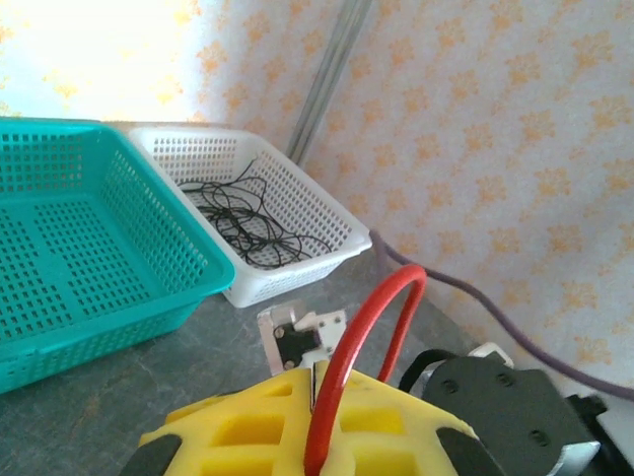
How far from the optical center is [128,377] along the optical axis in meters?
0.409

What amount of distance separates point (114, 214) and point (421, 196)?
543 mm

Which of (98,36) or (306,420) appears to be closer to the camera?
(306,420)

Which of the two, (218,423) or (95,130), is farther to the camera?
(95,130)

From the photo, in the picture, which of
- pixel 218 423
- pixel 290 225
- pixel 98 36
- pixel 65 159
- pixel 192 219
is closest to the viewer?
pixel 218 423

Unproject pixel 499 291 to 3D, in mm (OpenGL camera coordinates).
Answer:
(331, -97, -721)

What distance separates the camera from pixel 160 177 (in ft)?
1.740

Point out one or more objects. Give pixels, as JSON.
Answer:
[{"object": "red cable", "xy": [372, 317]}]

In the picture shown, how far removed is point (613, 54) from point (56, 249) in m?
0.799

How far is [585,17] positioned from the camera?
1.877 ft

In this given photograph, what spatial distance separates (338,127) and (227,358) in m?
0.577

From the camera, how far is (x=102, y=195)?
1.942 ft

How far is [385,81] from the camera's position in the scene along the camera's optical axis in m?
0.782

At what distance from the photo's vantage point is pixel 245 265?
458mm

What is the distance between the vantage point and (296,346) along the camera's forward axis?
218 millimetres

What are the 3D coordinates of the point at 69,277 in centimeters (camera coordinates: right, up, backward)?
(-29.6, -4.7, -47.1)

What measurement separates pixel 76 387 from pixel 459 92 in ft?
2.309

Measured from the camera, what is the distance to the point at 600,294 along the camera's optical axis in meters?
0.625
